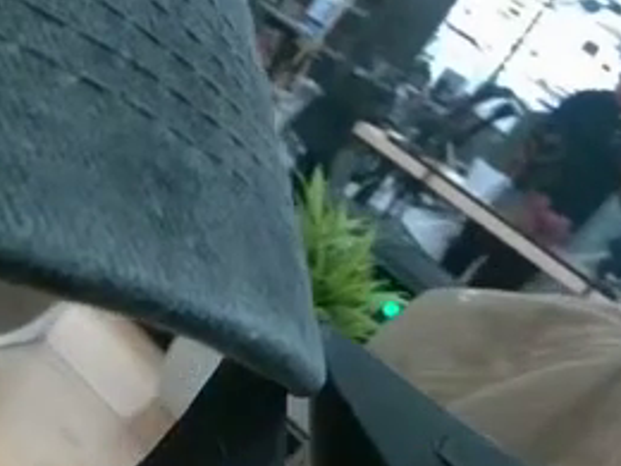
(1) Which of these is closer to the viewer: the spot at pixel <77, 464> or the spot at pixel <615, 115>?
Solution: The spot at pixel <77, 464>.
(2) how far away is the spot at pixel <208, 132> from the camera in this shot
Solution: 7.9 cm.
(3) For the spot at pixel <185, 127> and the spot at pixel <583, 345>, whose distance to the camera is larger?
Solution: The spot at pixel <583, 345>.
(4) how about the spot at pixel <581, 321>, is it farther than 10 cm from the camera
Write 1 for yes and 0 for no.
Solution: 1
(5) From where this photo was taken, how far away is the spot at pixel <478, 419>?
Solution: 28.2 cm.
